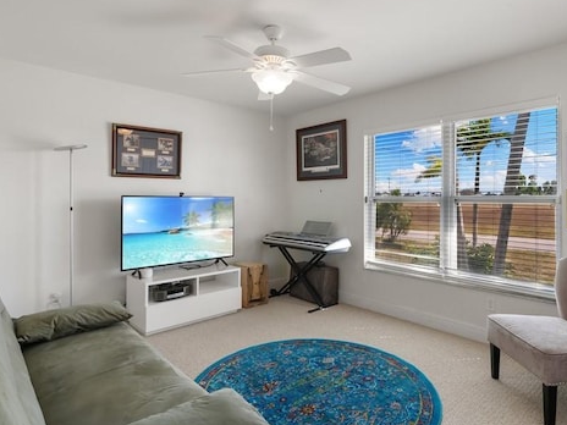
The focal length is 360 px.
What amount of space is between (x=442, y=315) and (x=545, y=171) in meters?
1.59

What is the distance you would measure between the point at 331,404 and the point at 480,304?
176cm

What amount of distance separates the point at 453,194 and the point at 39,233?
384cm

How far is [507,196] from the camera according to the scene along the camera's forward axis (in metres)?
3.01

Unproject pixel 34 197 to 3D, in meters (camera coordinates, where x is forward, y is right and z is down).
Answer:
(3.37, -2.20, -0.14)

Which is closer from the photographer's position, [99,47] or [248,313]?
[99,47]

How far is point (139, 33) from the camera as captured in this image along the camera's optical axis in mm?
2643

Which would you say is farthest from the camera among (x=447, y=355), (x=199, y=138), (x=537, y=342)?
(x=199, y=138)

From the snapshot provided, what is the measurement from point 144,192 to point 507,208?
3556 mm

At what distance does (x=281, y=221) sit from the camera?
520 cm

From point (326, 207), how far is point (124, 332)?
2913mm

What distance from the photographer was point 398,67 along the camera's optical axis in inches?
125

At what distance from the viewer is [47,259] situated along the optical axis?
3.45 m

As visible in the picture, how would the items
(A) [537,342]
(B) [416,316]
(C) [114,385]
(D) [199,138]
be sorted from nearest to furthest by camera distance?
1. (C) [114,385]
2. (A) [537,342]
3. (B) [416,316]
4. (D) [199,138]

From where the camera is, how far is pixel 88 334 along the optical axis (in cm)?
222

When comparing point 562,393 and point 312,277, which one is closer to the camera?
point 562,393

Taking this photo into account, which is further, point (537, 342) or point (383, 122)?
point (383, 122)

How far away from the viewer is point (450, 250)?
344 centimetres

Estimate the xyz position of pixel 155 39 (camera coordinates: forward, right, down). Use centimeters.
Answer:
(273, -94, -129)

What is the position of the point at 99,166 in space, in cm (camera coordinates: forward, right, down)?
(369, -180, -46)

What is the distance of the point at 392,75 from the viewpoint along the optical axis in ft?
11.0

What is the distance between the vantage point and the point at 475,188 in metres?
3.23

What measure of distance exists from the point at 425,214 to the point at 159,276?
279 cm
